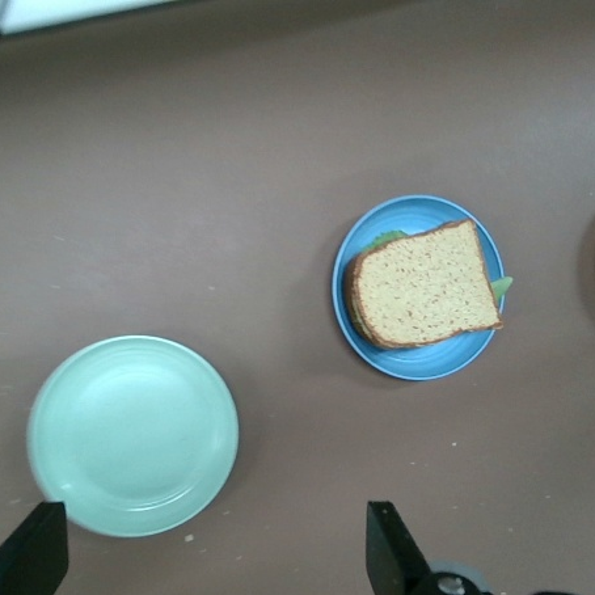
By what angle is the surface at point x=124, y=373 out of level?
9°

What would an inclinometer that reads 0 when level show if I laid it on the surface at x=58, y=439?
19°

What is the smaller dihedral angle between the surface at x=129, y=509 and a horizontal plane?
24°

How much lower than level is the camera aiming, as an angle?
75°

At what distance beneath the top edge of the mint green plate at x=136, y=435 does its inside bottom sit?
17 mm

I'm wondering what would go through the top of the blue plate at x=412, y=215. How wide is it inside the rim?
192 mm

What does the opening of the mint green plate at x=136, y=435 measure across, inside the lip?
188 mm

